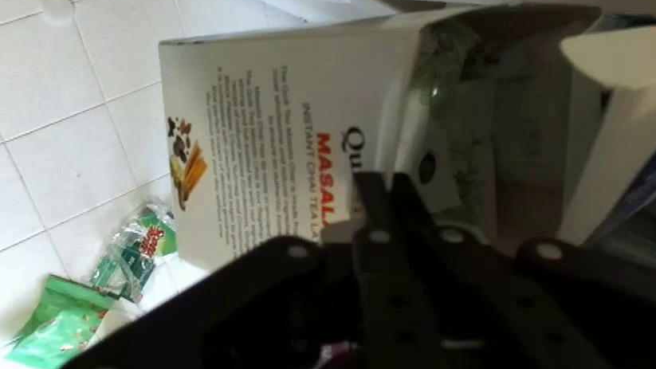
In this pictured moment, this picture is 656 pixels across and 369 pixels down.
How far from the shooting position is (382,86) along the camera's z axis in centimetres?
16.4

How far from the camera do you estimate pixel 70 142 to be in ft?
1.966

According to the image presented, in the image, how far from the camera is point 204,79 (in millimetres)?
217

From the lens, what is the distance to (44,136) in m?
0.582

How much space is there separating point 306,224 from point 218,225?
0.165 feet

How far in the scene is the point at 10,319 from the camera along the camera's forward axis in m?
0.623

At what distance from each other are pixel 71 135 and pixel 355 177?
1.701 feet

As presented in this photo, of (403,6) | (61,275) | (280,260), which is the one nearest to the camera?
(280,260)

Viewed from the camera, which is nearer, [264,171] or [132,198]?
[264,171]

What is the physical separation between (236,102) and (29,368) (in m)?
0.596

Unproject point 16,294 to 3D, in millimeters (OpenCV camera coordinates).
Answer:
(-340, 121, 618)

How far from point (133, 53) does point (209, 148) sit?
438mm

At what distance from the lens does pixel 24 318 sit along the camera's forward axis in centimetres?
63.2

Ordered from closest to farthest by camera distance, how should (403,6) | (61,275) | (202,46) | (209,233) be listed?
(202,46) < (209,233) < (403,6) < (61,275)

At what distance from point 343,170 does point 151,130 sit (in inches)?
20.35

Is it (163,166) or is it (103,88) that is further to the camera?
(163,166)

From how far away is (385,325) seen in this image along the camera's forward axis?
0.094 meters

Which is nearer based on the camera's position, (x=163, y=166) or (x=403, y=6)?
(x=403, y=6)

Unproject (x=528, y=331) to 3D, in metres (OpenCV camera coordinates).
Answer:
(0.030, 0.022, 0.094)

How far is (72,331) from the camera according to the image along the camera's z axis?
2.138ft

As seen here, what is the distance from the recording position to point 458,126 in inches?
7.32

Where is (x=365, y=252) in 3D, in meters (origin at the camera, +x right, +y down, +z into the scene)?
(0.007, 0.014, 0.123)

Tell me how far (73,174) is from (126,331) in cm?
57.3
